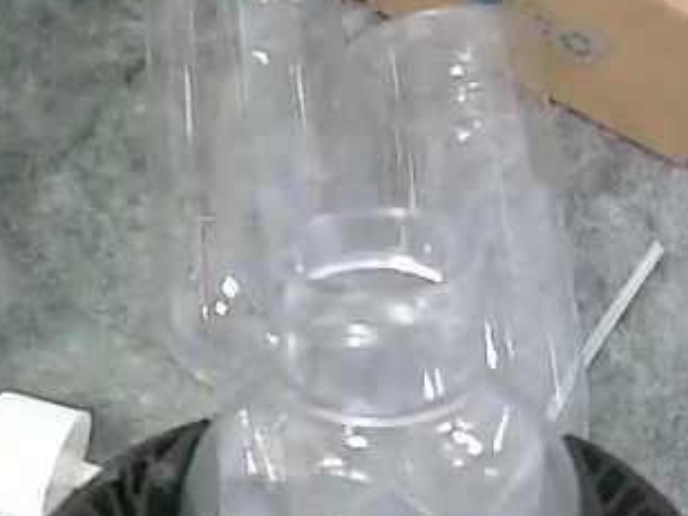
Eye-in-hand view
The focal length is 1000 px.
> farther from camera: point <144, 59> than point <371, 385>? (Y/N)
Y
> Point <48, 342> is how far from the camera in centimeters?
21.5 centimeters
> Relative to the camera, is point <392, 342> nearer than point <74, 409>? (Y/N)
Y
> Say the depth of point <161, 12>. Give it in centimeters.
21.0 centimeters
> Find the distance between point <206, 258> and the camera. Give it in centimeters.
19.5 centimeters
